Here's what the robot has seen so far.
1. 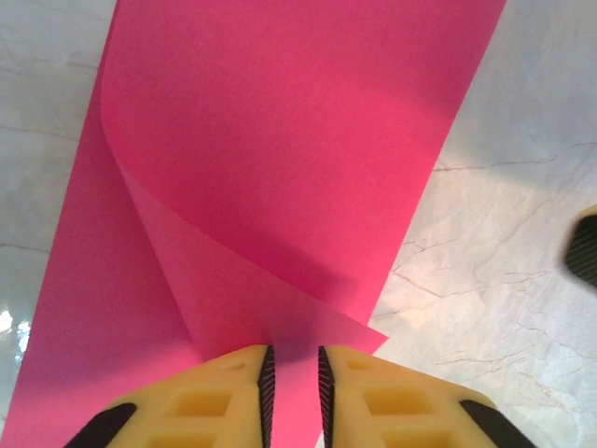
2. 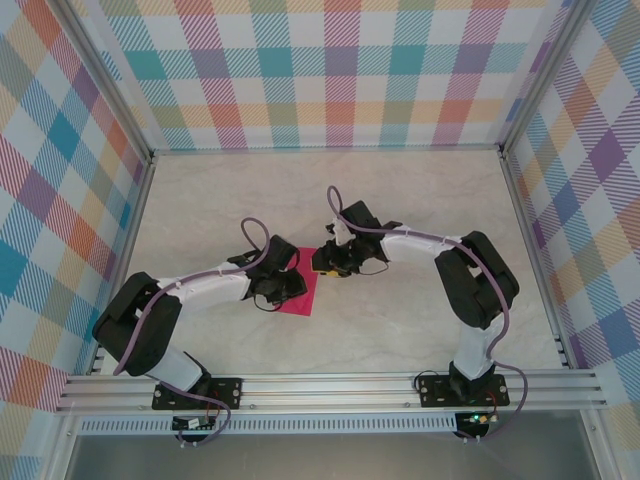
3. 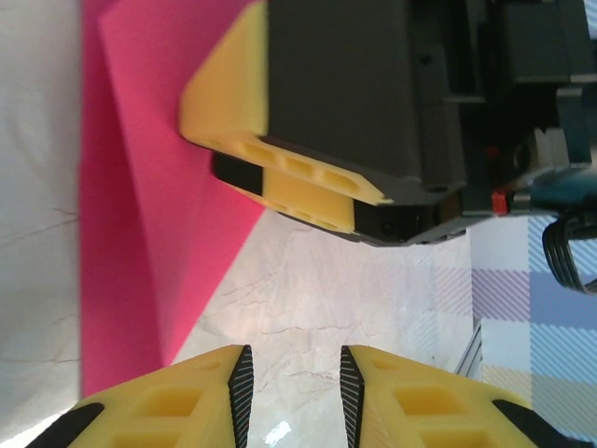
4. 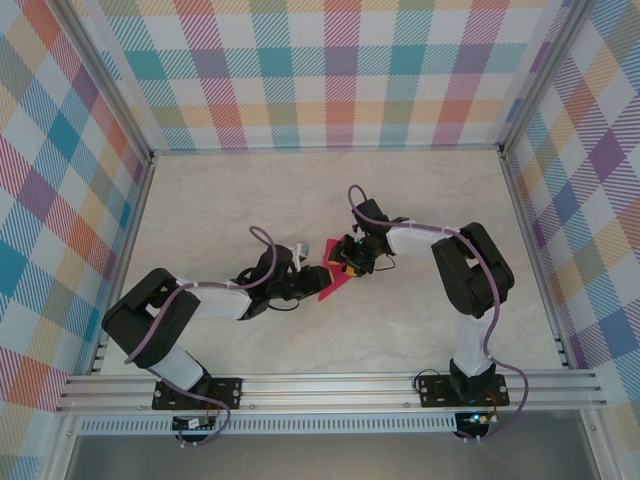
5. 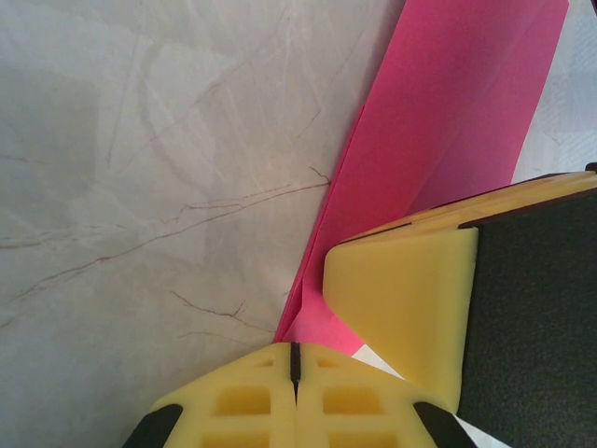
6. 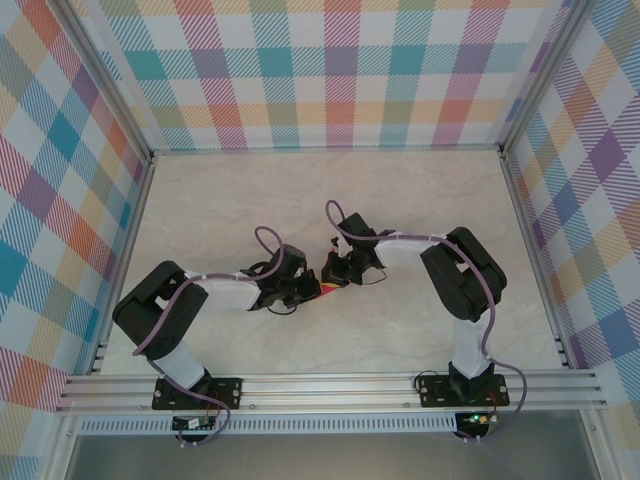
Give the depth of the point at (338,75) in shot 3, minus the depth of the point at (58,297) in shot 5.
25 mm
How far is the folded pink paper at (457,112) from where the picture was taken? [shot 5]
121 mm
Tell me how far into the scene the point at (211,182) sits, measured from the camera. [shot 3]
142 mm
